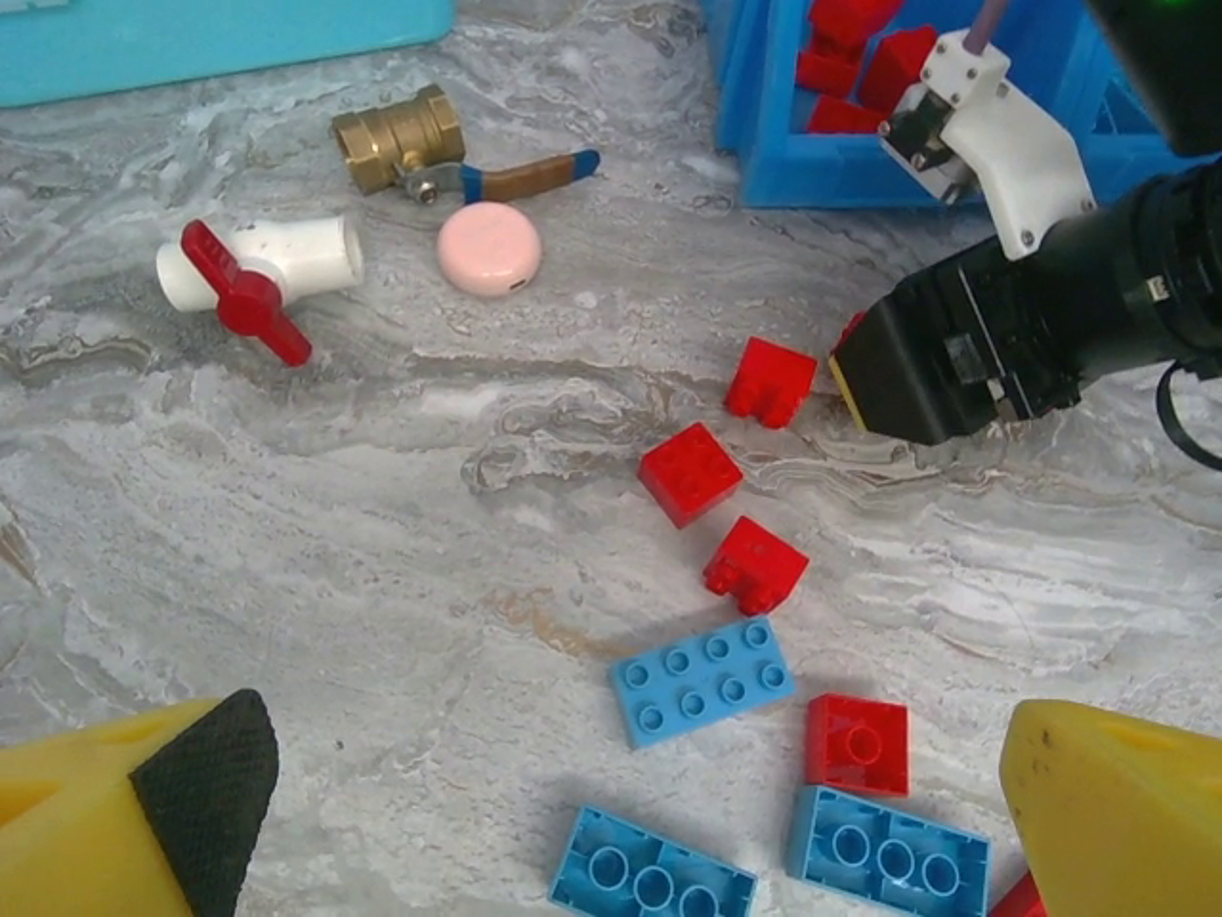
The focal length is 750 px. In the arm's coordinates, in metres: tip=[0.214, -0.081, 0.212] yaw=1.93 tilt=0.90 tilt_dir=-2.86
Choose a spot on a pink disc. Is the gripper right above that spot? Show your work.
Pink disc: pixel (489, 249)
Going straight down, the gripper lands at: (575, 795)
Gap right in the picture: about -0.048 m
Gap up in the picture: about 0.233 m
Picture right, in the arm's axes = (cos(yaw), sin(yaw)) = (cos(1.93), sin(1.93)) = (-0.352, 0.936)
Picture up, in the arm's axes = (-sin(yaw), cos(yaw)) = (-0.936, -0.352)
Move = gap right * picture right + gap up * picture up = -0.048 * (-0.352, 0.936) + 0.233 * (-0.936, -0.352) = (-0.201, -0.127) m
Goal = tip + move = (0.214, -0.081) + (-0.201, -0.127) = (0.013, -0.208) m
Length of the move = sqrt((-0.201)^2 + (-0.127)^2) = 0.238 m
Lined up (within 0.02 m)? 0.238 >= 0.02, so no
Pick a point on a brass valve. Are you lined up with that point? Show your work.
Brass valve: pixel (398, 140)
Going straight down, the gripper lands at: (575, 795)
Gap right in the picture: about -0.095 m
Gap up in the picture: about 0.286 m
Picture right, in the arm's axes = (cos(yaw), sin(yaw)) = (cos(1.93), sin(1.93)) = (-0.352, 0.936)
Picture up, in the arm's axes = (-sin(yaw), cos(yaw)) = (-0.936, -0.352)
Move = gap right * picture right + gap up * picture up = -0.095 * (-0.352, 0.936) + 0.286 * (-0.936, -0.352) = (-0.234, -0.190) m
Goal = tip + move = (0.214, -0.081) + (-0.234, -0.190) = (-0.020, -0.271) m
Length of the move = sqrt((-0.234)^2 + (-0.190)^2) = 0.301 m
Lined up (within 0.02 m)? 0.301 >= 0.02, so no
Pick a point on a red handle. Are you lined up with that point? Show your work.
Red handle: pixel (249, 310)
Going straight down, the gripper lands at: (575, 795)
Gap right in the picture: about -0.138 m
Gap up in the picture: about 0.176 m
Picture right, in the arm's axes = (cos(yaw), sin(yaw)) = (cos(1.93), sin(1.93)) = (-0.352, 0.936)
Picture up, in the arm's axes = (-sin(yaw), cos(yaw)) = (-0.936, -0.352)
Move = gap right * picture right + gap up * picture up = -0.138 * (-0.352, 0.936) + 0.176 * (-0.936, -0.352) = (-0.116, -0.191) m
Goal = tip + move = (0.214, -0.081) + (-0.116, -0.191) = (0.098, -0.272) m
Length of the move = sqrt((-0.116)^2 + (-0.191)^2) = 0.223 m
Lined up (within 0.02 m)? 0.223 >= 0.02, so no
